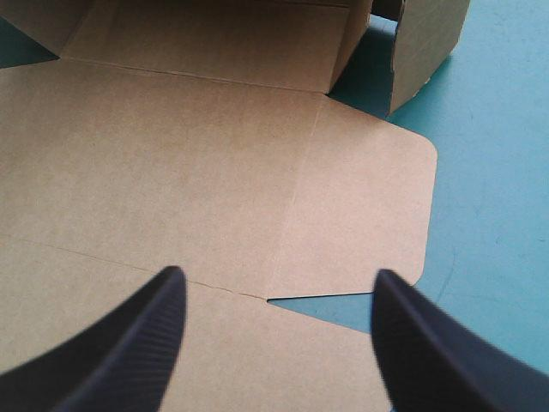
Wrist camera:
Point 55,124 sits thirty-eight centimetres from the camera.
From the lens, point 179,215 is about thirty-three centimetres away.
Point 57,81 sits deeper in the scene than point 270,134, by six centimetres.
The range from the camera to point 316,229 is thirty-one centimetres.
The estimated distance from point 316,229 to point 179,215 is eleven centimetres.
